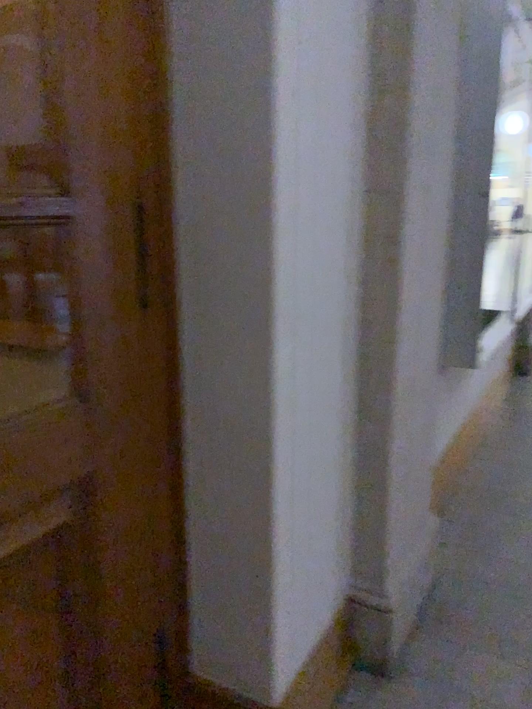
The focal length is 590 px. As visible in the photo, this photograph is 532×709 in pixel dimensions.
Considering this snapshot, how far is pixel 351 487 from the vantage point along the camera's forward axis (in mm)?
1799

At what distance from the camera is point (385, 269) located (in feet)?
5.31

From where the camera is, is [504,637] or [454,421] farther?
[454,421]

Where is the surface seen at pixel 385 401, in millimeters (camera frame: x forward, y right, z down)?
(1771, 362, 165)

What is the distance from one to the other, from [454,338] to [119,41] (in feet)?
6.73

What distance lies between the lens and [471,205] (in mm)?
2564

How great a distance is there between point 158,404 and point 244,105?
2.11ft

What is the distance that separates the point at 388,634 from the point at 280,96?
1657 millimetres

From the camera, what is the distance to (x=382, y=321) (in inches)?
65.2

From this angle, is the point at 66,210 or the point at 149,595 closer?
the point at 66,210

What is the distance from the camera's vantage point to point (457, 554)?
8.02ft

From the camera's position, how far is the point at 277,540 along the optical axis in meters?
1.46

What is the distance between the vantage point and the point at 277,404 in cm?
137

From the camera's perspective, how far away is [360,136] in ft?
4.94

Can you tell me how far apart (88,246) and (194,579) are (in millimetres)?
865

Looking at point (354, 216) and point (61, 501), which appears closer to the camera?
point (61, 501)

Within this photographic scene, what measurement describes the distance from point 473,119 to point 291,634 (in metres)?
2.10

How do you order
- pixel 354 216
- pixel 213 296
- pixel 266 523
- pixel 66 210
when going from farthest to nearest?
pixel 354 216 → pixel 266 523 → pixel 213 296 → pixel 66 210

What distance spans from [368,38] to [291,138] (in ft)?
1.40

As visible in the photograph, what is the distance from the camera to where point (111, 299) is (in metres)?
1.16

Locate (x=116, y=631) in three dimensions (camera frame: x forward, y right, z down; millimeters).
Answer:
(1329, -335, 643)

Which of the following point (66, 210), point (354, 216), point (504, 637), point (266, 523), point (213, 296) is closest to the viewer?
point (66, 210)

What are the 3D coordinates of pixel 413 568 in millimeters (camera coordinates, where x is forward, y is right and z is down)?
(2287, 575, 859)
